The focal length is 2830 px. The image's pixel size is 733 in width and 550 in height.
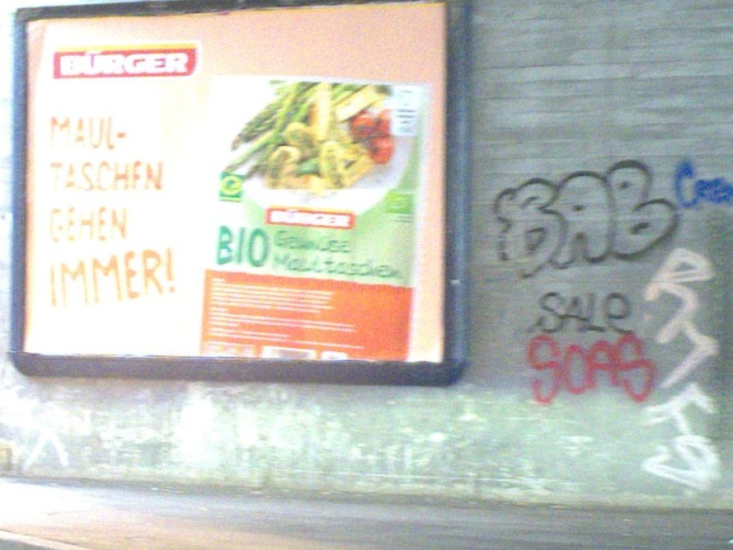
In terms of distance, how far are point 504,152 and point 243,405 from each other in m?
2.77

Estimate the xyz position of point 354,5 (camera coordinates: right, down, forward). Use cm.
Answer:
(-8, -191, 2024)

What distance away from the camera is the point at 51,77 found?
21.5m

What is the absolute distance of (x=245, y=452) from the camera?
2077cm

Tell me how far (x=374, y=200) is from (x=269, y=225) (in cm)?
88

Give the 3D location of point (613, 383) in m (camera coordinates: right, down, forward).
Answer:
(1.69, 0.74, 19.40)

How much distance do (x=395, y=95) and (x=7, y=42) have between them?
18.5 feet

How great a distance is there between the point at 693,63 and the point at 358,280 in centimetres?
293

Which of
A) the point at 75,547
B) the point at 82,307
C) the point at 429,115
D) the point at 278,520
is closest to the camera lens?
the point at 75,547

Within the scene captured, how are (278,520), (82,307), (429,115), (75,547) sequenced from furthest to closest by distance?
(82,307)
(429,115)
(278,520)
(75,547)

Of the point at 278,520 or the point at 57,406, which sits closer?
the point at 278,520

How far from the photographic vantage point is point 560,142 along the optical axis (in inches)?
772

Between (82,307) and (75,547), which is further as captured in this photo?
(82,307)

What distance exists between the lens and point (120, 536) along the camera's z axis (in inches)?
668

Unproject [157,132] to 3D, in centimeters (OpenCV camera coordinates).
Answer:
(-156, -106, 2105)

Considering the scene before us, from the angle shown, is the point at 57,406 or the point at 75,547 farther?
the point at 57,406

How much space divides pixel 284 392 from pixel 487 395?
5.44 feet

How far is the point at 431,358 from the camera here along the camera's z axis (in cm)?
1999

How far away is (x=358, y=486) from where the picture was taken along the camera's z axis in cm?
2029

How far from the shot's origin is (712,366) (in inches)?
750

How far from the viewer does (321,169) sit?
20.4 meters

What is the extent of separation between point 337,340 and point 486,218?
4.90 feet

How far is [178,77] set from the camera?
20975 mm
